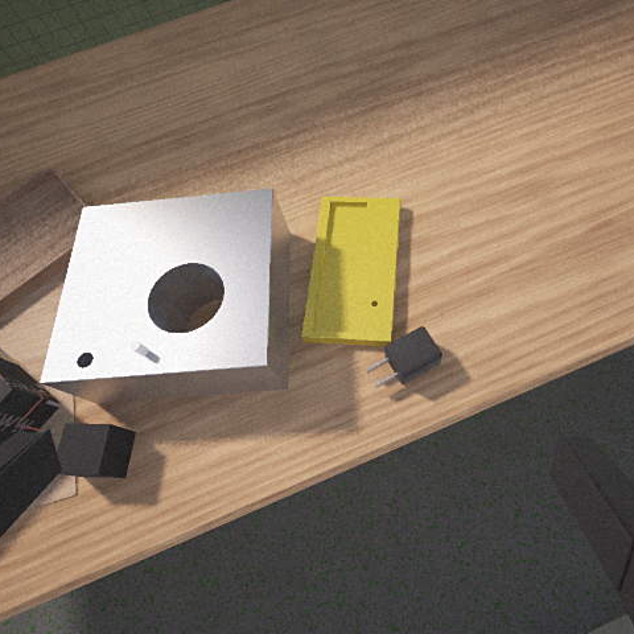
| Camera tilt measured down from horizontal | 64° |
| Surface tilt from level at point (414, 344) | 0° |
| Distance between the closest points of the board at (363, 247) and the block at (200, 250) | 1.2 centimeters |
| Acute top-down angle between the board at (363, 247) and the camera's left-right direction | 83° |
